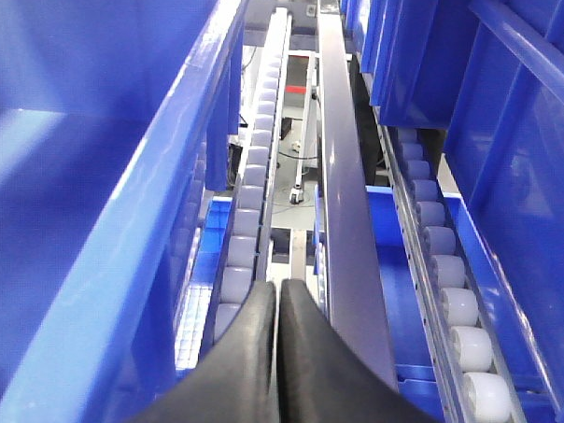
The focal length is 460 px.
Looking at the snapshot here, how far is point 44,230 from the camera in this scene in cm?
36.5

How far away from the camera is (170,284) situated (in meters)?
0.210

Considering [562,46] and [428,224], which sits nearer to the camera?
[562,46]

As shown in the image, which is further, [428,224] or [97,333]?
[428,224]

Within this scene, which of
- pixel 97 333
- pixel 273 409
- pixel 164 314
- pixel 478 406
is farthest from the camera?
pixel 478 406

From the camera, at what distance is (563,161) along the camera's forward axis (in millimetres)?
290

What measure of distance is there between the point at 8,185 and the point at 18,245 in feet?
0.271

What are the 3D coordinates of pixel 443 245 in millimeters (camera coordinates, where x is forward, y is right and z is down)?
(410, 141, 29)

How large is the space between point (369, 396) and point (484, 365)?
0.278m

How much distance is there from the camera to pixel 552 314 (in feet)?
0.951

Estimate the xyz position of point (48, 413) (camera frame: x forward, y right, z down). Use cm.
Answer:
(9.9, -4.9, 4.2)

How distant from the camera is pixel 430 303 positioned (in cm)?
37.2

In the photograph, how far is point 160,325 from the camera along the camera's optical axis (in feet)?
0.654

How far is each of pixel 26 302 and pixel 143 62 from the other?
0.261m

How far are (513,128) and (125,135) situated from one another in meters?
0.357

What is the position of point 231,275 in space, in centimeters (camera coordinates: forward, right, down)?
(36.4, -4.0, 5.0)

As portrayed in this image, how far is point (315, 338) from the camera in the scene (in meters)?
0.086

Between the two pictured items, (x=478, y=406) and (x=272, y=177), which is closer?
(x=478, y=406)

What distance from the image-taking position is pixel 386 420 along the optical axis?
0.205ft

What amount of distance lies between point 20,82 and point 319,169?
12.79 inches

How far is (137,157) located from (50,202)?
26.0 cm

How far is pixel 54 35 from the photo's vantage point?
449 millimetres

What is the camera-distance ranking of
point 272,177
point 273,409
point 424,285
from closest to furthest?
point 273,409, point 424,285, point 272,177
